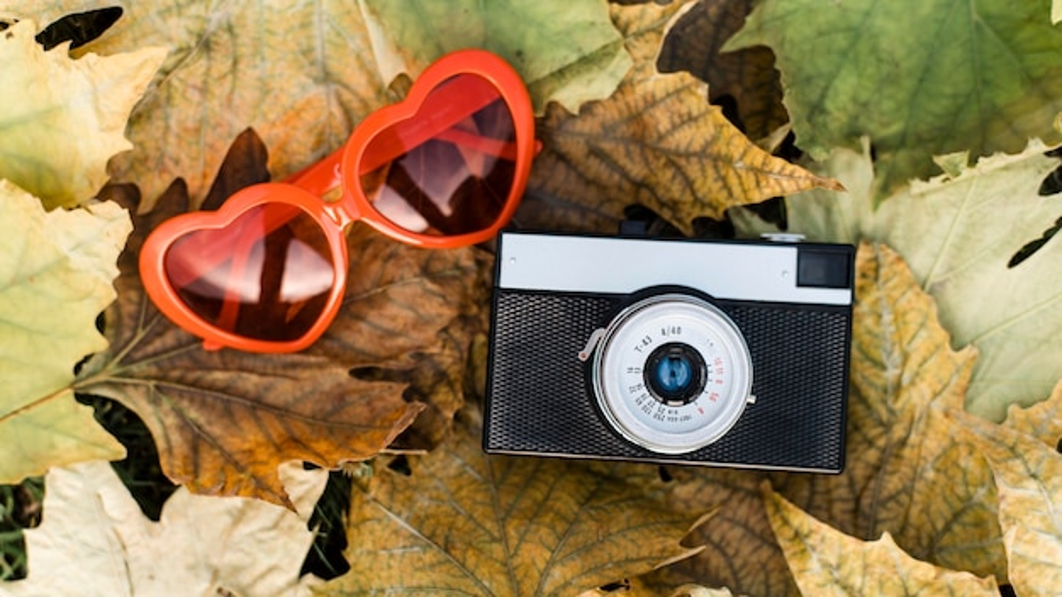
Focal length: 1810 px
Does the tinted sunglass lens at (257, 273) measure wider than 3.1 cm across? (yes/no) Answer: yes
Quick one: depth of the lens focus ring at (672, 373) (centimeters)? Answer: Looks like 60.3 cm.
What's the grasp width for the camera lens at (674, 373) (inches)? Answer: It measures about 0.8 in.
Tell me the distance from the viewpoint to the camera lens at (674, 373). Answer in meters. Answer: About 0.603 m.
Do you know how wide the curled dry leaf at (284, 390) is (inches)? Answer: 5.4 in, roughly.
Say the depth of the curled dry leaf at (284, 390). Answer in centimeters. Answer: It's about 64.4 cm away.
